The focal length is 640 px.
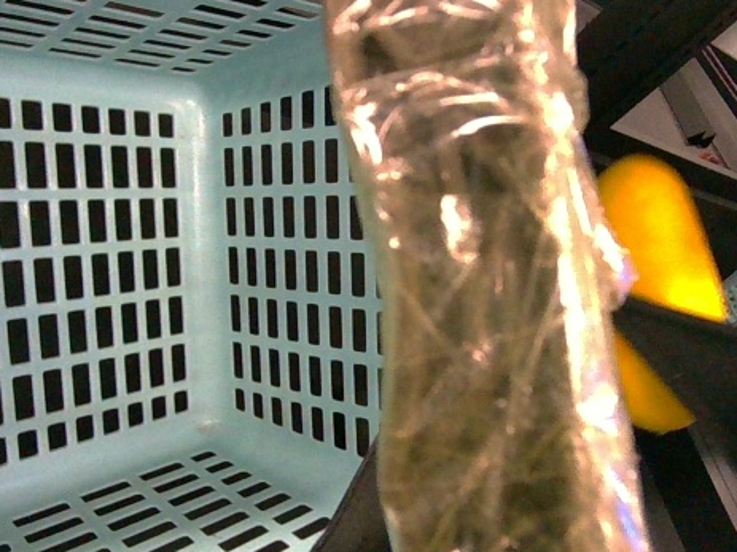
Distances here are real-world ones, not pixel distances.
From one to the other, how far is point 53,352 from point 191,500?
9.6 cm

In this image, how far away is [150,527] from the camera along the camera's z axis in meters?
0.270

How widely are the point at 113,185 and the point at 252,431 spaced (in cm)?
14.4

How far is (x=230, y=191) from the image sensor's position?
13.13 inches

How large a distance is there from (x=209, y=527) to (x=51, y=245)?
14.6 cm

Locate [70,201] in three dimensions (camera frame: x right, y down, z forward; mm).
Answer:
(-141, -35, 301)

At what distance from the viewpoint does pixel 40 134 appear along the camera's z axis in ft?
0.949

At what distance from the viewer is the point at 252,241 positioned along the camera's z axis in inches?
12.82

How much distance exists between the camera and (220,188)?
339 millimetres

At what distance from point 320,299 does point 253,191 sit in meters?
0.069

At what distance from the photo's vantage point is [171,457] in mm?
330

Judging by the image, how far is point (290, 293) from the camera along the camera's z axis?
0.310m

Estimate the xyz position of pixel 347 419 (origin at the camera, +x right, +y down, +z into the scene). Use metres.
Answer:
(-0.009, 0.066, 0.293)

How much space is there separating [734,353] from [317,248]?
175 millimetres

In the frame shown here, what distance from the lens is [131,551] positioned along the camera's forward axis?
9.96 inches

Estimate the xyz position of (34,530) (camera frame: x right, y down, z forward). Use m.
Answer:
(-0.139, 0.106, 0.267)

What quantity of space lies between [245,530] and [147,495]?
56mm

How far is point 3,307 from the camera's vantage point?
0.284 meters
